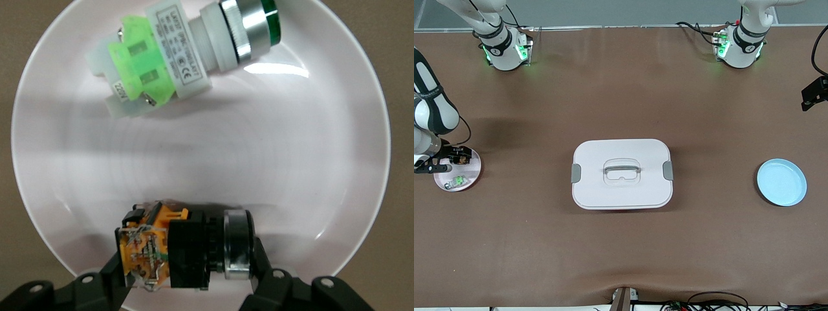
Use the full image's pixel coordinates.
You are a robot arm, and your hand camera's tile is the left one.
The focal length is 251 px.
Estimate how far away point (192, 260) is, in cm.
11.9
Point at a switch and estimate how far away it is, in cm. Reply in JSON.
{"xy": [174, 250], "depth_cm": 11.9}
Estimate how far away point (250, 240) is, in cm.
12.2
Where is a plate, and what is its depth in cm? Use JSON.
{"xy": [310, 162], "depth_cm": 13.3}
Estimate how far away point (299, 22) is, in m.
0.109
